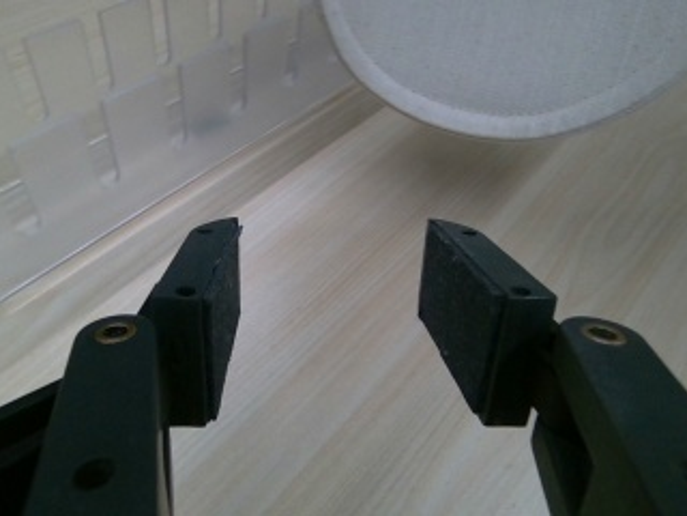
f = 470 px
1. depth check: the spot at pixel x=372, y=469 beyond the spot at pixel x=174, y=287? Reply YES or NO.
YES
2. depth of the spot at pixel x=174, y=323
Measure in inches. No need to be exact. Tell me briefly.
Close to 3 in.
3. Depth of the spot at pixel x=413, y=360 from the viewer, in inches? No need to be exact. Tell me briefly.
About 8 in from the camera.
